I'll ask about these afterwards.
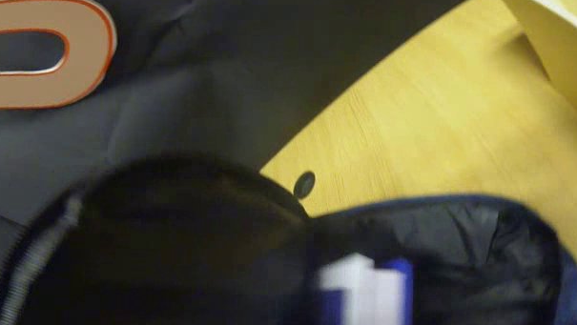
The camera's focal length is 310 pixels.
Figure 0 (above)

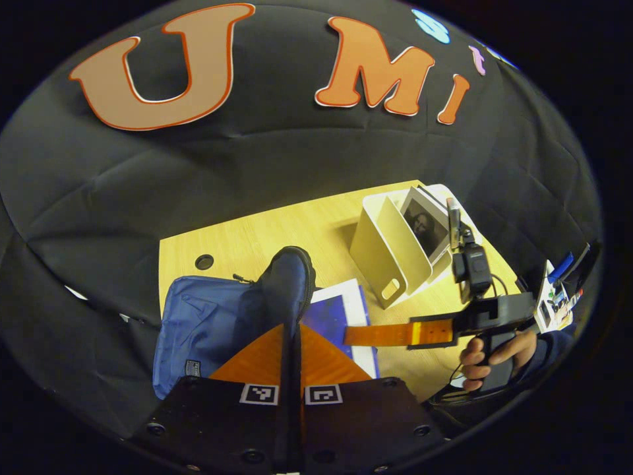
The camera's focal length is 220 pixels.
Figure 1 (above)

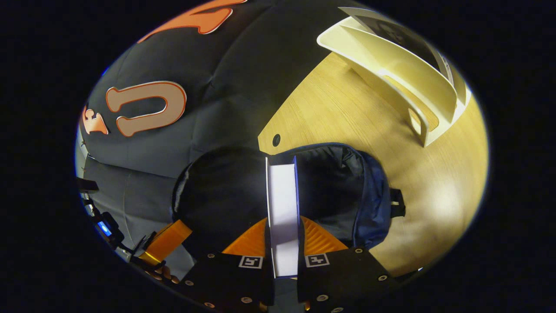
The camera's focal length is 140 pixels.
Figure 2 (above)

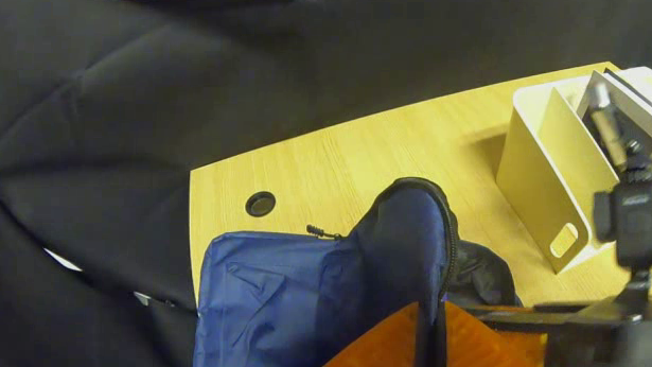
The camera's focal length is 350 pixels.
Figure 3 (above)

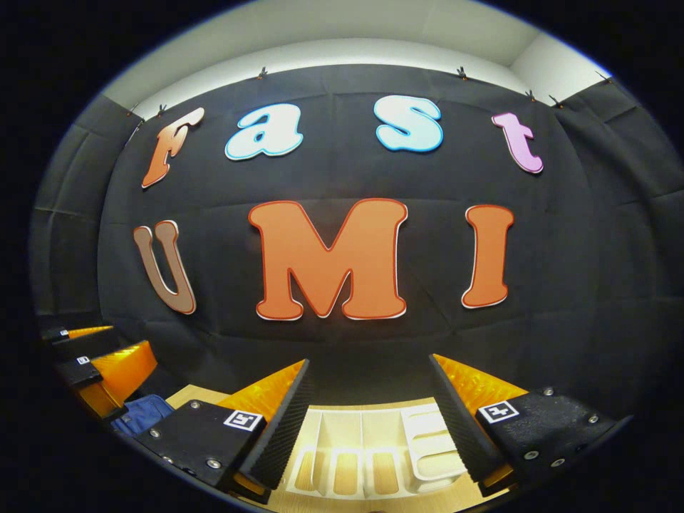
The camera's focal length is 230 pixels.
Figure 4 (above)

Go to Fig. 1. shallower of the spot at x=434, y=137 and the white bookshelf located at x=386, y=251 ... the white bookshelf located at x=386, y=251
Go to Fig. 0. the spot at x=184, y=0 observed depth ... 33 cm
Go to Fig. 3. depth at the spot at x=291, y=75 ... 53 cm
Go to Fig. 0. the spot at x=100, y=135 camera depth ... 47 cm
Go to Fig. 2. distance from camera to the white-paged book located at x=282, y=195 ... 13 cm
